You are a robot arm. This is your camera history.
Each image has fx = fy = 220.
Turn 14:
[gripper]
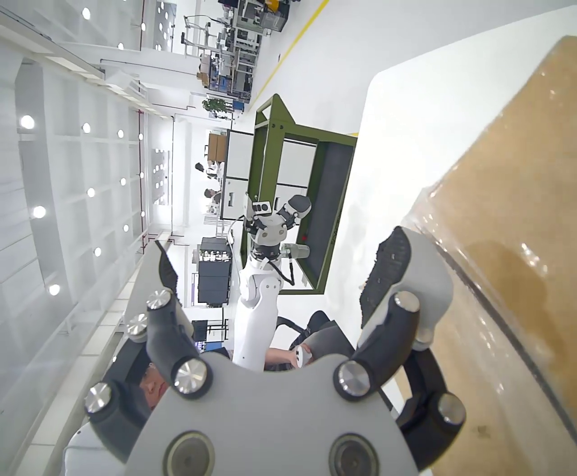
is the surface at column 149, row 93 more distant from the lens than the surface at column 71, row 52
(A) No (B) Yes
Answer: B
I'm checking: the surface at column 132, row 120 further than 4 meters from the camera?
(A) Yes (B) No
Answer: A
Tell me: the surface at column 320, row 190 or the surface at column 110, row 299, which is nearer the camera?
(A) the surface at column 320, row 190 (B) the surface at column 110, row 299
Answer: A
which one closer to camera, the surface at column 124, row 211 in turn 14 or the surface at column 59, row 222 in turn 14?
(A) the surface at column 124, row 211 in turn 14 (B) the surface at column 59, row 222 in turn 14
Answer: B
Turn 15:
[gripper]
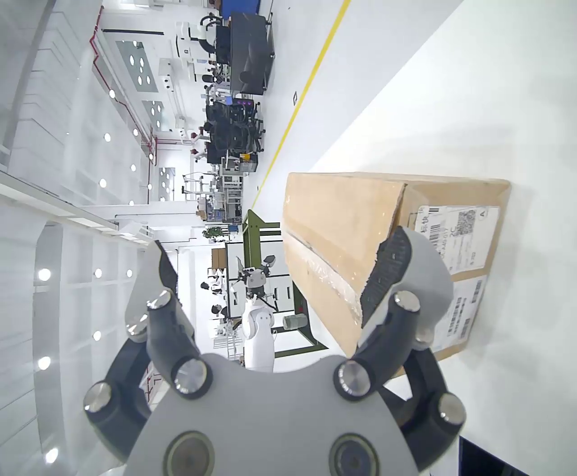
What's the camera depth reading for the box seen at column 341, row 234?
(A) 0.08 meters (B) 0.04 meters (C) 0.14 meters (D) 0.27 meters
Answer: D
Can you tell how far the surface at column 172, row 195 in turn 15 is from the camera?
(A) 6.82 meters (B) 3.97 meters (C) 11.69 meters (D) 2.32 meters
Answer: A
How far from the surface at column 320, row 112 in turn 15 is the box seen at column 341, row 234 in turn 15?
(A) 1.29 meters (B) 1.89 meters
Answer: B
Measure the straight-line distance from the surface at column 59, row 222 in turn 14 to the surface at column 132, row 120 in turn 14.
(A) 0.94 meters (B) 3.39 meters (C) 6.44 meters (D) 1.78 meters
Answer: B
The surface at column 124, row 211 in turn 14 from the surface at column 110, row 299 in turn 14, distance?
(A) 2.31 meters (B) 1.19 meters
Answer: A
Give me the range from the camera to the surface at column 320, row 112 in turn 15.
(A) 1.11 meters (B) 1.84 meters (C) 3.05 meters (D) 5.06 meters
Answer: B
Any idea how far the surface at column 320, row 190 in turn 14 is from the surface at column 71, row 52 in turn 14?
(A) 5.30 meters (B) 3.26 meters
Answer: A
